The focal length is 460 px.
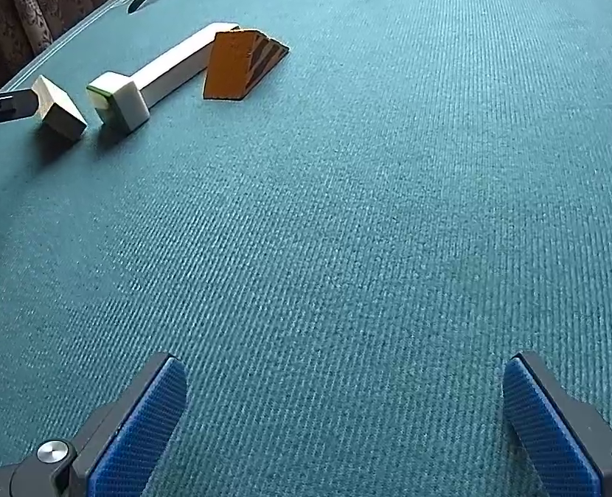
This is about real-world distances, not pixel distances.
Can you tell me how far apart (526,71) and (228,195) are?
168mm

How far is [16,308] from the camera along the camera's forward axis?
17.9 cm

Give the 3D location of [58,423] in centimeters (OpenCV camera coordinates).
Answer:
(-9.0, 6.3, 13.8)

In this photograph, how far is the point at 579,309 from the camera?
0.124 metres

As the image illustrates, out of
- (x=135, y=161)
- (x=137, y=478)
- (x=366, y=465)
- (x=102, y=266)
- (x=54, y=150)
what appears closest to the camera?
(x=137, y=478)

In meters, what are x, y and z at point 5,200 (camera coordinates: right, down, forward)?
(-0.193, -0.028, 0.244)

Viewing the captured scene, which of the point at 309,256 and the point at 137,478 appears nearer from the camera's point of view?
the point at 137,478

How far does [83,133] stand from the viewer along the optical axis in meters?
0.269

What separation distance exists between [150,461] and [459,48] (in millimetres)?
253

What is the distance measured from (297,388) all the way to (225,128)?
0.481 feet

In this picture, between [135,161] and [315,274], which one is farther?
[135,161]

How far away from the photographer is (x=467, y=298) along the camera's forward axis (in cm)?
13.7

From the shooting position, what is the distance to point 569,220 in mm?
146

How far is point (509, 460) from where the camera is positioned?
103 millimetres

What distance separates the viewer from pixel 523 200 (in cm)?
15.6

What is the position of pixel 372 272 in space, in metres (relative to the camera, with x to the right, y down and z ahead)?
(0.022, 0.008, 0.151)

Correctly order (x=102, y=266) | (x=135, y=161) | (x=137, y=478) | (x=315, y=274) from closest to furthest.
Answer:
(x=137, y=478) → (x=315, y=274) → (x=102, y=266) → (x=135, y=161)

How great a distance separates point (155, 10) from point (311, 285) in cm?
42.4

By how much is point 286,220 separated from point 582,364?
0.383 feet

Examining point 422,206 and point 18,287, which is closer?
point 422,206

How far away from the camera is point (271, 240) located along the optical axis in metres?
0.170

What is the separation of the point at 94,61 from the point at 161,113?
0.184 metres

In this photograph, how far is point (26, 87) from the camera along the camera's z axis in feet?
1.289
